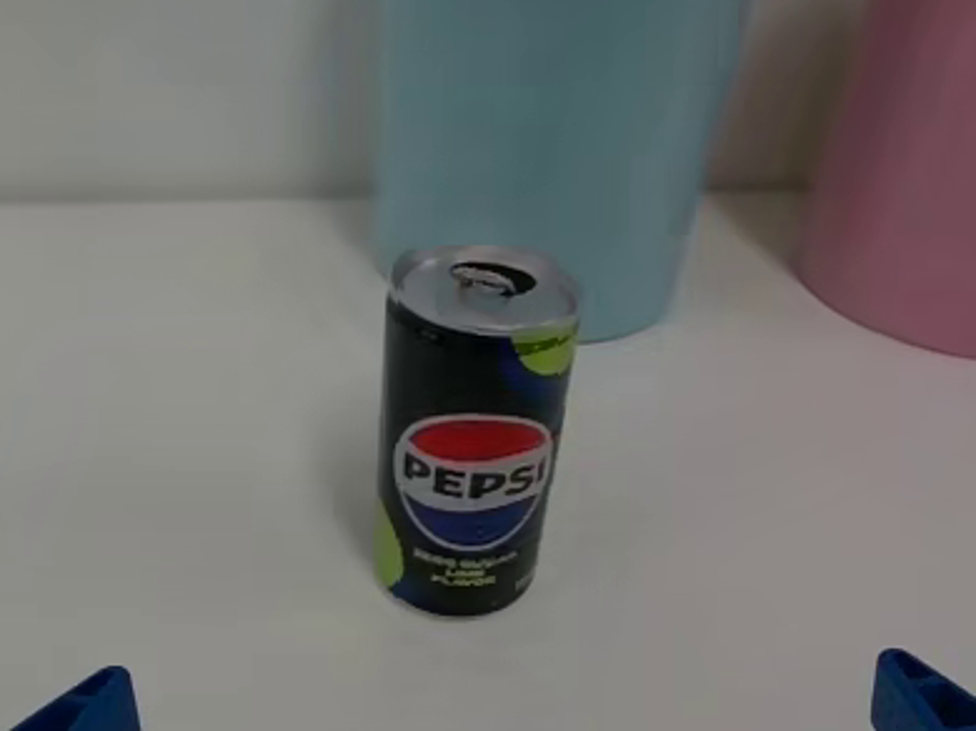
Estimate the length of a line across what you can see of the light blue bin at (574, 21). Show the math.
Actual size ~ 15.1 cm
Edges: (381, 3), (735, 71)
Apparent size = sqrt((735 - 381)**2 + (71 - 3)**2) = 360 px
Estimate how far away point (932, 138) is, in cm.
44.5
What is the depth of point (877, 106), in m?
0.465
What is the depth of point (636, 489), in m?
0.367
